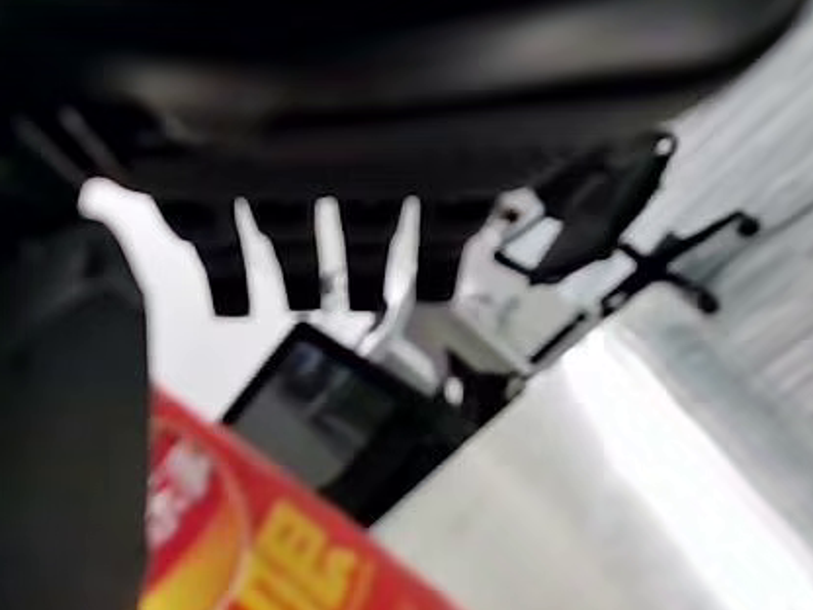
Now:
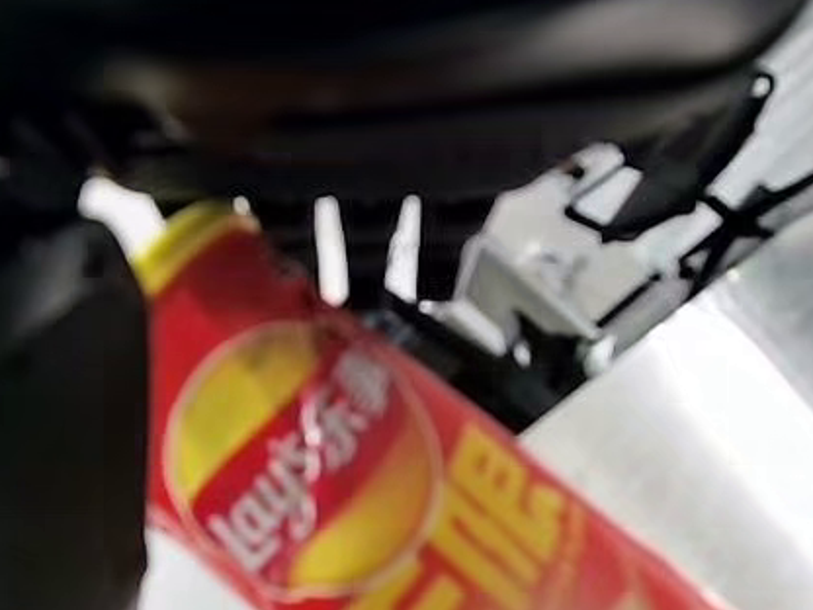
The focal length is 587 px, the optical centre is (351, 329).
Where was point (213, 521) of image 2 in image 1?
hidden
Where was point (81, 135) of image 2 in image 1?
on the gripper
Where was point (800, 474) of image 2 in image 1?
[634, 518]
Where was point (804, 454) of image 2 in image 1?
[639, 501]
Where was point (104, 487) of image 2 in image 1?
on the gripper
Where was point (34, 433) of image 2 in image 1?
on the gripper
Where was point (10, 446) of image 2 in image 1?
on the gripper
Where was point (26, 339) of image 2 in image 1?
on the gripper
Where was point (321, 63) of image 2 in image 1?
on the gripper
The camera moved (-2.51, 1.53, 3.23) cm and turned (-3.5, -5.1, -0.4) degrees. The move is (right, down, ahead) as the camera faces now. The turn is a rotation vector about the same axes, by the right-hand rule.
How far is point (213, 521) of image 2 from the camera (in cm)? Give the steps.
Same point in image 1: hidden, so can't triangulate
Estimated depth ≈ 10.9 cm
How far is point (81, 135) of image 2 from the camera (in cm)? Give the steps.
Same point in image 1: it moves with the camera, so can't triangulate
Estimated depth ≈ 6.2 cm
